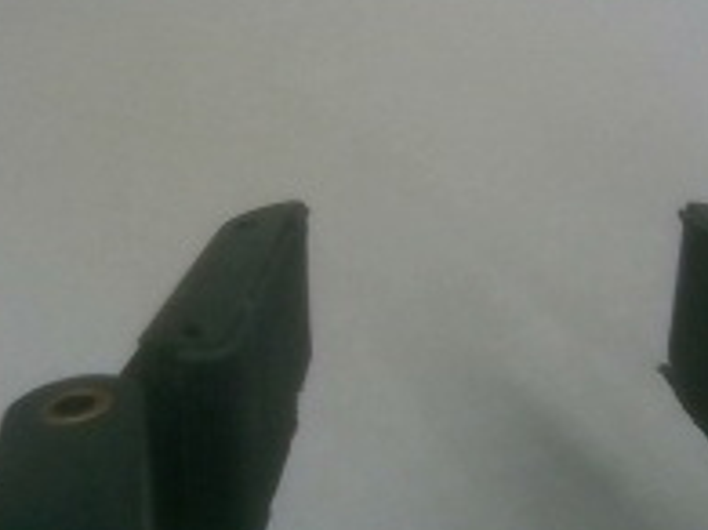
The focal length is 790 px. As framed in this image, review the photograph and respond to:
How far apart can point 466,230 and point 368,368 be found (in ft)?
0.119

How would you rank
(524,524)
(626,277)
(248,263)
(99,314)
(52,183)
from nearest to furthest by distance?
(248,263) < (524,524) < (626,277) < (99,314) < (52,183)

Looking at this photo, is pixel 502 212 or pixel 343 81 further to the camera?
pixel 343 81

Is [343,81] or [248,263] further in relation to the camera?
[343,81]

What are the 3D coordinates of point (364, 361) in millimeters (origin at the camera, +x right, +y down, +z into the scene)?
(2, 18, 153)

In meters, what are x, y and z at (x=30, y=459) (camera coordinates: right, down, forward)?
(-0.025, 0.015, 0.065)

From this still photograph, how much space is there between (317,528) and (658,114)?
0.113 meters

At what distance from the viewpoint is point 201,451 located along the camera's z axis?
0.073 meters

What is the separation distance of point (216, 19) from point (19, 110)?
57 millimetres

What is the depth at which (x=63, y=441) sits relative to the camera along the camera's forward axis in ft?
0.218

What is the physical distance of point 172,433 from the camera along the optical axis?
0.073 m

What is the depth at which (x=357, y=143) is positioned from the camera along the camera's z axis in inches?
7.21

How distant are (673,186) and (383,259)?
63 millimetres

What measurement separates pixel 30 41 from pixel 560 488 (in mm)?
188

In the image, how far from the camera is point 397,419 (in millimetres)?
145

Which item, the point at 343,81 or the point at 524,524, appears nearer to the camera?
the point at 524,524

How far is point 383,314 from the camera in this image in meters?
0.157

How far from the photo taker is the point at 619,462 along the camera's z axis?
0.133m

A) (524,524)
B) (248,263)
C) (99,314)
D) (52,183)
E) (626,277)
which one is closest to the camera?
(248,263)

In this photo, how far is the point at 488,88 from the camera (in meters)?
0.185

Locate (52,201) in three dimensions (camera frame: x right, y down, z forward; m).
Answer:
(-0.070, -0.015, 0.191)

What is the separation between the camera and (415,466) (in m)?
0.140

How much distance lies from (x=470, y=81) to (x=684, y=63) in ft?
0.167
